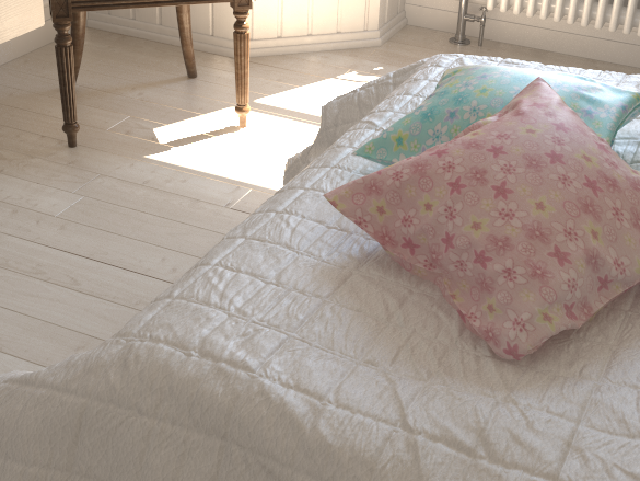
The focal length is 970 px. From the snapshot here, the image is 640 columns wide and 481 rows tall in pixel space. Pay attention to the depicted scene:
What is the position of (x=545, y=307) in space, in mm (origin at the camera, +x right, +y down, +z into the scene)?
(247, 73, 1055)

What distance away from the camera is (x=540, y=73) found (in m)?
1.46

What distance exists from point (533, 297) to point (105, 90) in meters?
2.15

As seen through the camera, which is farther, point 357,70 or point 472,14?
point 472,14

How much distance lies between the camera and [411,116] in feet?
4.66

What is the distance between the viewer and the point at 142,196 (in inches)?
94.1

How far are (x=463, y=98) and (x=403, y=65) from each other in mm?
1871

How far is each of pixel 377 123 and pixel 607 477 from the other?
33.0 inches

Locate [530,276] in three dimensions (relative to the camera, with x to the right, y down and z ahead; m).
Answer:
(0.23, 0.04, 1.07)

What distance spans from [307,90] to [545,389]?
2.11 metres

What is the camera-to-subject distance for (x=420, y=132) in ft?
4.58

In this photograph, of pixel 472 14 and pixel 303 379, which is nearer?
pixel 303 379

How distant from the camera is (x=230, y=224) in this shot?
230 centimetres

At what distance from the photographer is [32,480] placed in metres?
1.06

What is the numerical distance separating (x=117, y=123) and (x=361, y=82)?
804 mm

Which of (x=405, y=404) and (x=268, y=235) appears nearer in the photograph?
(x=405, y=404)

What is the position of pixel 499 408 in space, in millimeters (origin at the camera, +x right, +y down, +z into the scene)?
(181, 168, 982)

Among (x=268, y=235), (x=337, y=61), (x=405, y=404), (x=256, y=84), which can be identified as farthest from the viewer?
(x=337, y=61)

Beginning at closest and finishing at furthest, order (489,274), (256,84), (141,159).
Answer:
(489,274) < (141,159) < (256,84)

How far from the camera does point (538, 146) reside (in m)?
1.17

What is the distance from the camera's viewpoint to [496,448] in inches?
37.0

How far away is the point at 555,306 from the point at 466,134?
0.33m

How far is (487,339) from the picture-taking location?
1.08 metres
